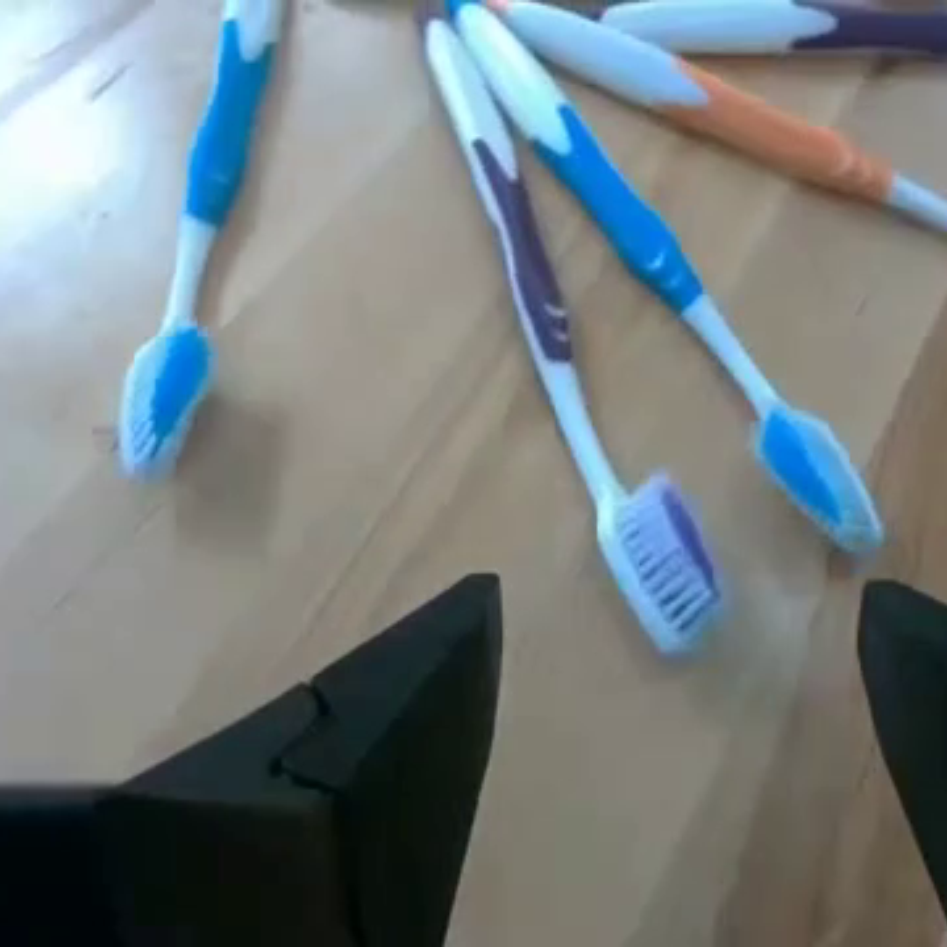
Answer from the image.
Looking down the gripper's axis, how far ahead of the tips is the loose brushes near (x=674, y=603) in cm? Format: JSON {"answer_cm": 4.0}
